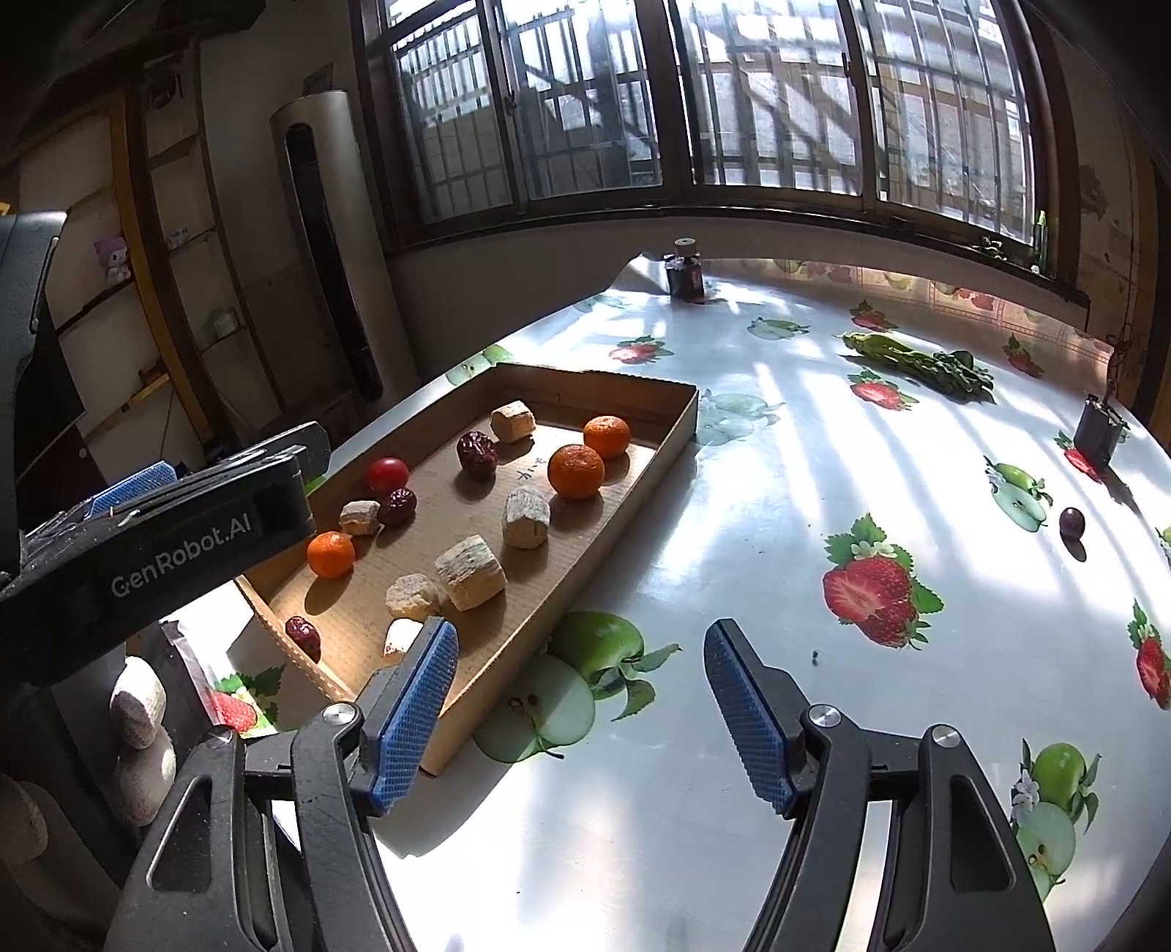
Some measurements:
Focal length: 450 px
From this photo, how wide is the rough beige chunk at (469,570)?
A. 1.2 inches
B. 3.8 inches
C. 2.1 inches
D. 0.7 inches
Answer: A
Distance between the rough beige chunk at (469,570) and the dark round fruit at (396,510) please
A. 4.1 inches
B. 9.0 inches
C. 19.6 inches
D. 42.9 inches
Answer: A
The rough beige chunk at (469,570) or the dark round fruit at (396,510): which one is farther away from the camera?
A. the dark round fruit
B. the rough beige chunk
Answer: A
